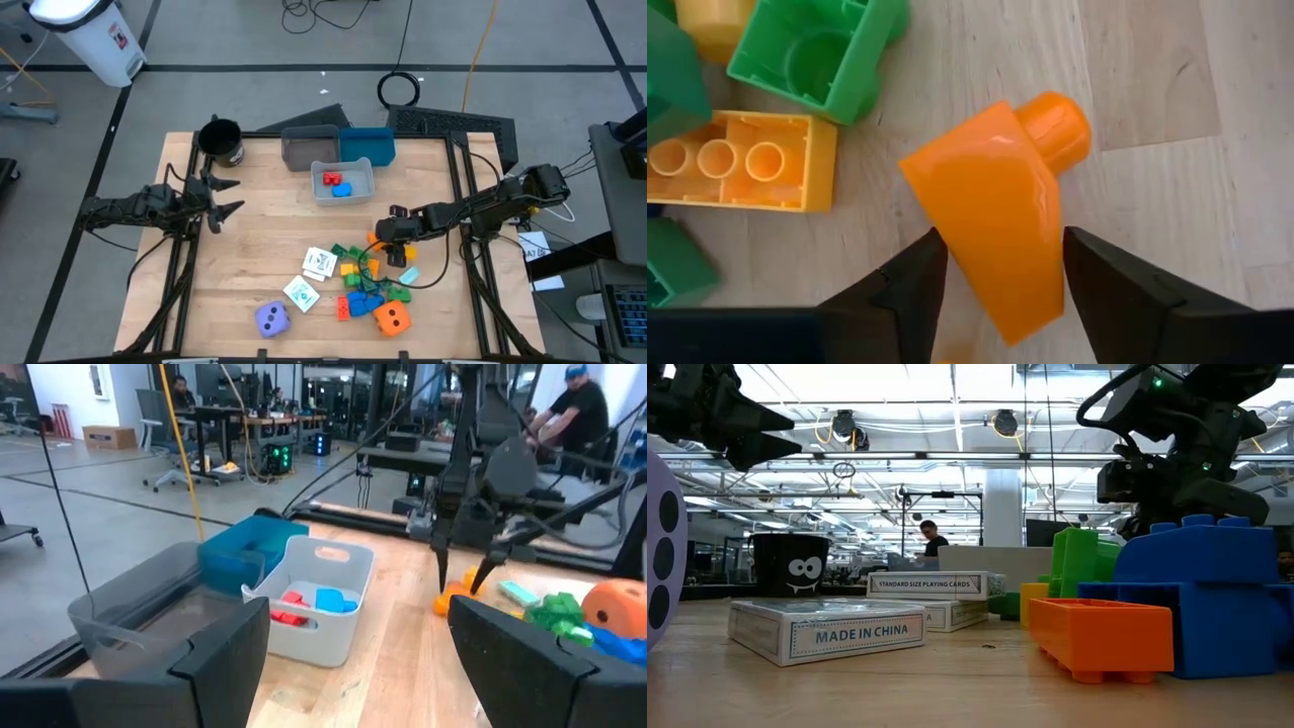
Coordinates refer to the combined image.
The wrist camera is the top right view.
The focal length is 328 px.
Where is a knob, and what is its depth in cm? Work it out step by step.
Position in the image: (1057, 126)
Edges: (1037, 96), (1080, 161)
Apparent size = √((1080 - 1037)² + (161 - 96)²) = 78 px
Physical size ≈ 2.5 cm
Distance = focal length · physical size / apparent size = 328 · 2.5 / 78 = 10.5 cm
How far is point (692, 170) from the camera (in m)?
0.108
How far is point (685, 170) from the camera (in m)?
0.107
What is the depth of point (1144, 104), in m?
0.125
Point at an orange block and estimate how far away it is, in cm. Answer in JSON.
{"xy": [996, 218], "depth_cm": 9.4}
